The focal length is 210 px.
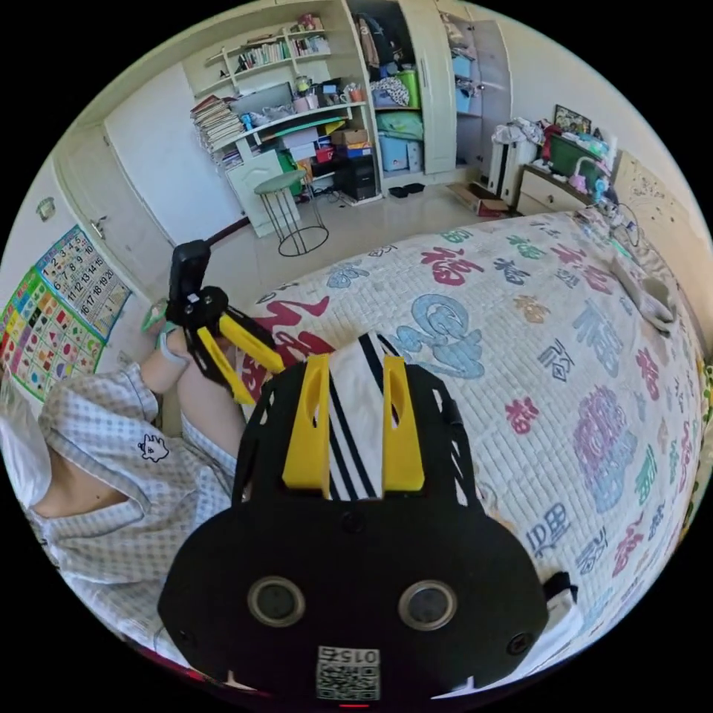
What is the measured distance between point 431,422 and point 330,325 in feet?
0.828

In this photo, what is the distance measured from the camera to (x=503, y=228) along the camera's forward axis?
403 millimetres

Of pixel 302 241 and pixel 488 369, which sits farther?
pixel 302 241

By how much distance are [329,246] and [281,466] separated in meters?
1.356

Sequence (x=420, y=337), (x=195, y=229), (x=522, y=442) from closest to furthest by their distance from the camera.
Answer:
1. (x=522, y=442)
2. (x=420, y=337)
3. (x=195, y=229)

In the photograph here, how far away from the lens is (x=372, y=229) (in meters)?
1.214

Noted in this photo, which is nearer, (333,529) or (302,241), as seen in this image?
(333,529)

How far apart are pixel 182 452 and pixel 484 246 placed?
2.647ft

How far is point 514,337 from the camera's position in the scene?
0.253 m

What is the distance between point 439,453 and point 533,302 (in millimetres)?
367

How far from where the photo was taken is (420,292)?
31.9 centimetres

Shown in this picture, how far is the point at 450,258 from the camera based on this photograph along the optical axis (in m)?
0.348

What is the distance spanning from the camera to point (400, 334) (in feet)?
0.948

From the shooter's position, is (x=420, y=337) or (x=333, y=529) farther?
(x=420, y=337)

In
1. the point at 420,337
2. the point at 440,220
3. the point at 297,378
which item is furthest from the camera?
the point at 440,220

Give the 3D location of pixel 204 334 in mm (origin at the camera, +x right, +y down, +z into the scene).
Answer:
(-155, -27, 180)

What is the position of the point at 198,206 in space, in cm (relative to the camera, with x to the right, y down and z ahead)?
(-154.3, -151.6, 134.5)

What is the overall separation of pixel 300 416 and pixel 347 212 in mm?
1770

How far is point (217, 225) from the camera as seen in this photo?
5.314ft

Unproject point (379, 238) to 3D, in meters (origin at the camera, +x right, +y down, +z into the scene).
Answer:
(0.147, -0.754, 1.150)

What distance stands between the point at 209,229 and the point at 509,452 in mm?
2682

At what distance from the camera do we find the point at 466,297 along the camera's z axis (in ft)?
0.990

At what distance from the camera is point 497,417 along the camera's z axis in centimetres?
21.4
